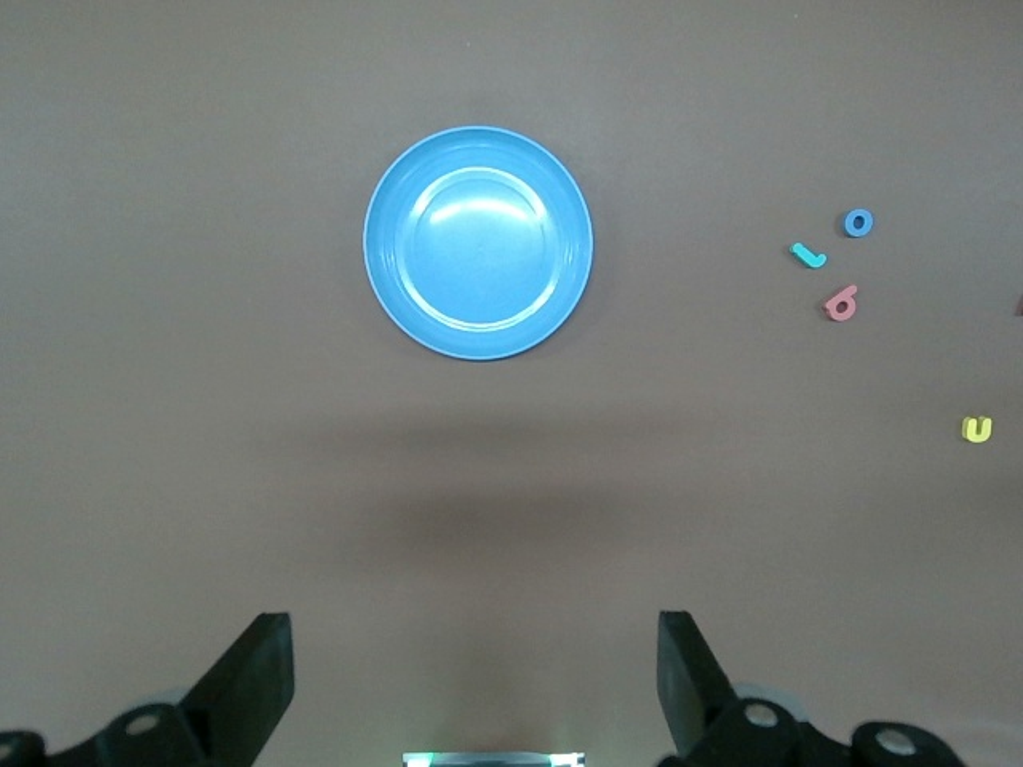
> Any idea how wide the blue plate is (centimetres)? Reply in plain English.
In reality, the blue plate is 19.9 cm wide.
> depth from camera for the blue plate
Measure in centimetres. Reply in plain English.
The blue plate is at a depth of 55.4 cm.
